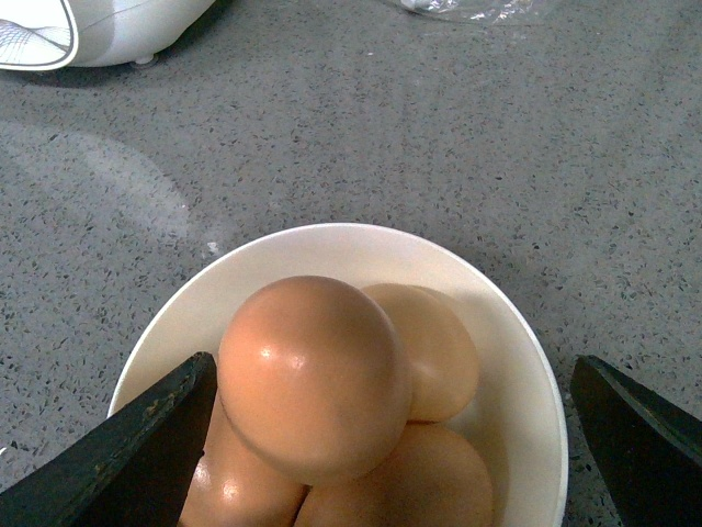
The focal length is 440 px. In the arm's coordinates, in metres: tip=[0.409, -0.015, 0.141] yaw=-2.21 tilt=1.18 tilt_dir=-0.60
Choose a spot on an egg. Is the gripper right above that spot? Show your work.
Egg: at (313, 373)
Spot straight below the gripper: (386, 367)
Gap right in the picture ≈ -0.013 m
Gap up in the picture ≈ -0.009 m
Picture right, in the arm's axes = (cos(yaw), sin(yaw)) = (cos(-2.21), sin(-2.21)) = (-0.597, -0.803)
Picture up, in the arm's axes = (-sin(yaw), cos(yaw)) = (0.803, -0.597)
Move = gap right × picture right + gap up × picture up = -0.013 × (-0.597, -0.803) + (-0.009) × (0.803, -0.597) = (0.001, 0.016) m
Target = tip + move = (0.409, -0.015) + (0.001, 0.016) = (0.410, 0.001) m
Length of the move = √(0.001² + 0.016²) = 0.016 m
Lined up (within 0.02 m)? 0.016 < 0.02, so yes
